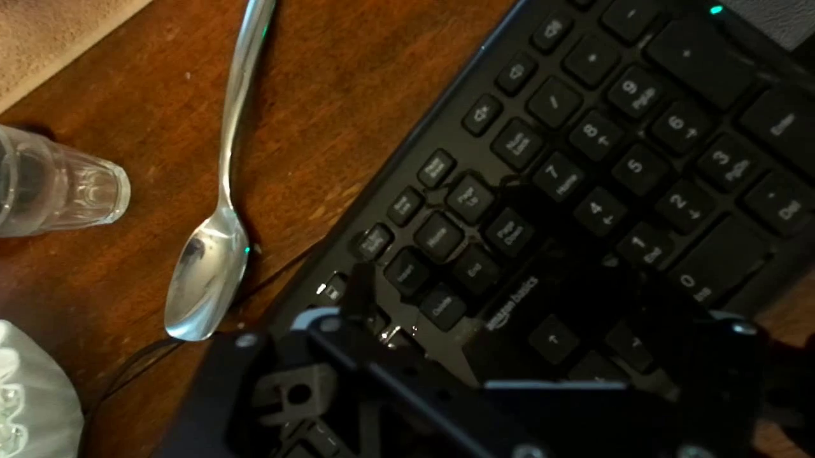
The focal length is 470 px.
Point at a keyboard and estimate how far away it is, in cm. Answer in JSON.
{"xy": [561, 105], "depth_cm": 16.8}
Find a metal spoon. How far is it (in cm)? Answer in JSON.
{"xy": [207, 273], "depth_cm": 22.1}
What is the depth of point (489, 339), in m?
0.178
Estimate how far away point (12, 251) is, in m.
0.282
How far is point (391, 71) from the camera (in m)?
0.209
